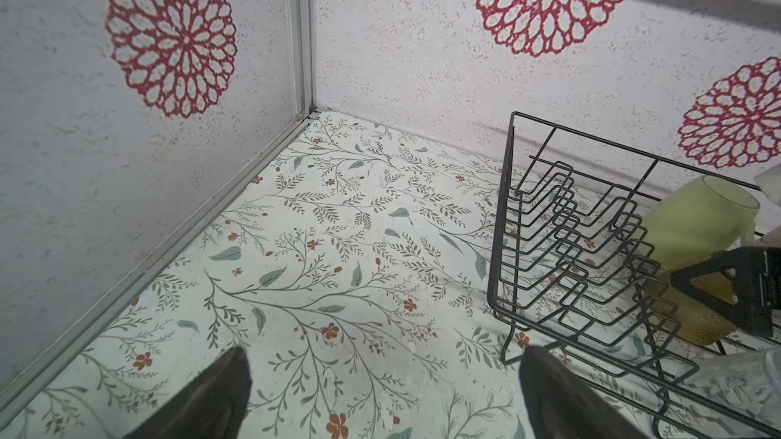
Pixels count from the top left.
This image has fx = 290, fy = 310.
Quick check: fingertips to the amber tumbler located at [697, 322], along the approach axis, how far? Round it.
Moving straight along its axis, the tool tip reaches the level of the amber tumbler located at [697, 322] after 15 cm.

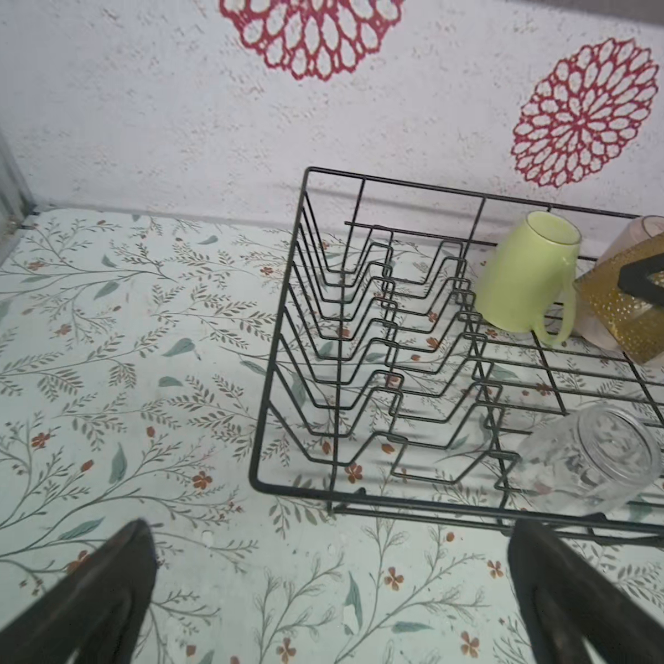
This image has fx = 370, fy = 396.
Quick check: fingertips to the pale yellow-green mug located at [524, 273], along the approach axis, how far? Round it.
Moving straight along its axis, the tool tip reaches the level of the pale yellow-green mug located at [524, 273] after 30 cm.

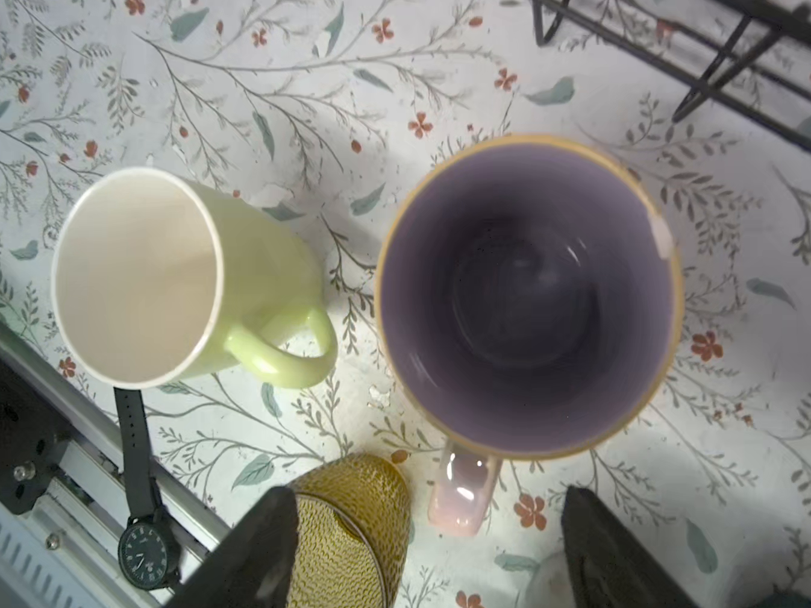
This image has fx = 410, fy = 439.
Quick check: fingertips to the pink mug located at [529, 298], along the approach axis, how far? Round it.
Moving straight along its axis, the tool tip reaches the level of the pink mug located at [529, 298] after 13 cm.

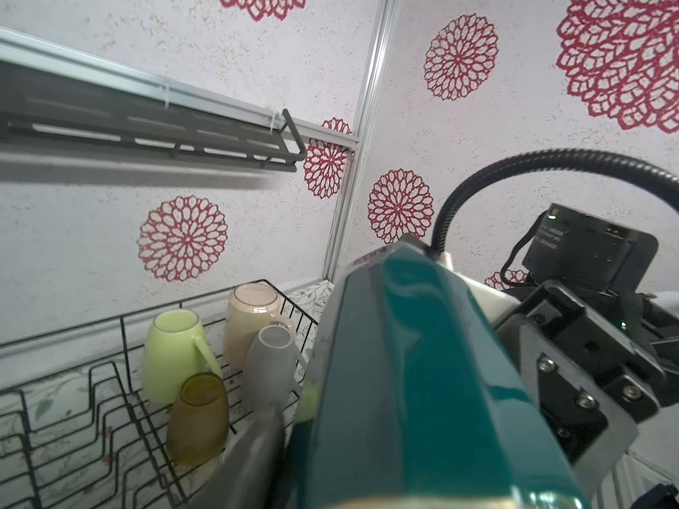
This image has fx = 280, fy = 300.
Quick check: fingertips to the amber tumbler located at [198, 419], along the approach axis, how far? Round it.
Moving straight along its axis, the tool tip reaches the level of the amber tumbler located at [198, 419] after 16 cm.

